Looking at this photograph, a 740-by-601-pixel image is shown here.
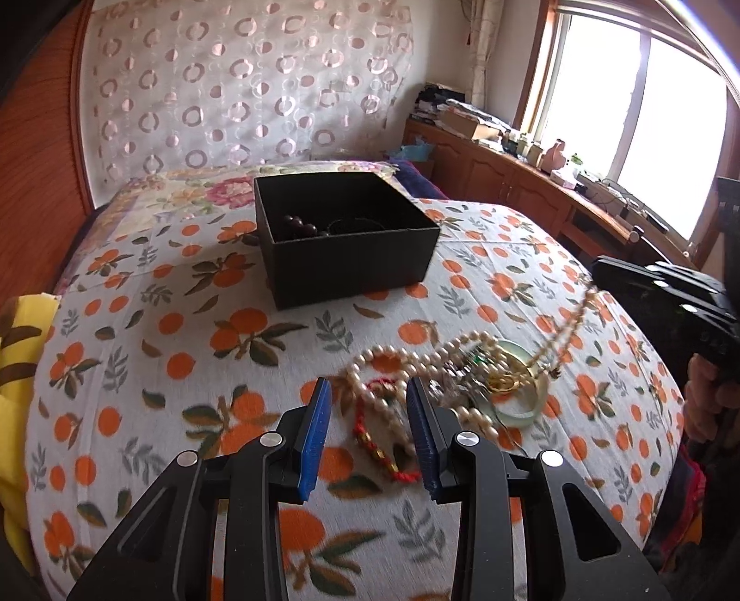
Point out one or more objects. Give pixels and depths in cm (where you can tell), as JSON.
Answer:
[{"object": "thin beaded chain", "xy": [567, 328]}, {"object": "bed cover", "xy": [139, 324], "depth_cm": 16.7}, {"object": "open black box", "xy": [342, 259], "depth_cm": 18.9}]

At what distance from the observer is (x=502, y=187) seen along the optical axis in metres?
1.357

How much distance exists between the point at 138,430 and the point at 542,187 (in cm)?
158.7

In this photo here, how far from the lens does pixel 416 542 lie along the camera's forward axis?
0.107 metres

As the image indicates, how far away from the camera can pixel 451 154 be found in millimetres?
1625

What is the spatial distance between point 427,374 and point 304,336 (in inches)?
3.35

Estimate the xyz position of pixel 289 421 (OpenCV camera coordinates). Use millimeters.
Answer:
(-28, 37, 91)

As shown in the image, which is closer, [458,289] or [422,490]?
[422,490]

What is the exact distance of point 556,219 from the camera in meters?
1.104

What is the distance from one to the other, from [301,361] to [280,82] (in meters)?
2.037

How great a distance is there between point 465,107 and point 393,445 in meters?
1.979

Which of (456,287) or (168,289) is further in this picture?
(456,287)

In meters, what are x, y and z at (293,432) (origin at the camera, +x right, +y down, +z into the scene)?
(-0.025, 0.038, 0.085)

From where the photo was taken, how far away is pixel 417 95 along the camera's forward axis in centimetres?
174.1

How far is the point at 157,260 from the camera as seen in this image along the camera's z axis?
0.218 m

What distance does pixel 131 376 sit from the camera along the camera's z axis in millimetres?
137

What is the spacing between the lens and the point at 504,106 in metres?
1.478

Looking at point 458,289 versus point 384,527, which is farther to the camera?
point 458,289
